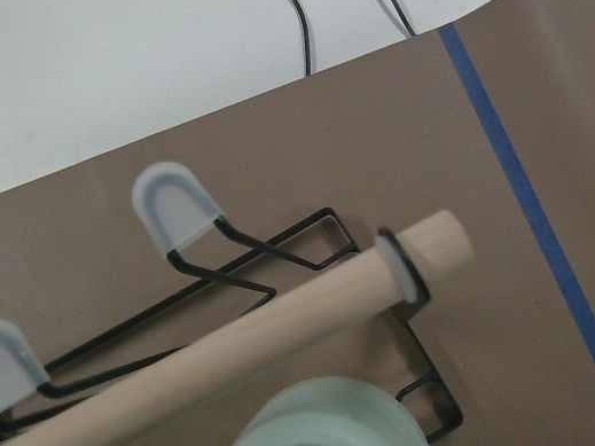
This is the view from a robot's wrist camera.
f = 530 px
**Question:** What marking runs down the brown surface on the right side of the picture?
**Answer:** a straight blue stripe

**Question:** I'd like the distance from the camera to the wooden rod near [233, 339].
**Answer:** 12 cm

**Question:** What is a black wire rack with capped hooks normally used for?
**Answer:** It is normally used for hanging or holding things.

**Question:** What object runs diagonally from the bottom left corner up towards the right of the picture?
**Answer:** a wooden rod

**Question:** Is the spot at pixel [22, 249] nearer to the point the photo was taken from than the spot at pixel [518, 390]? Answer yes or no.
**Answer:** no

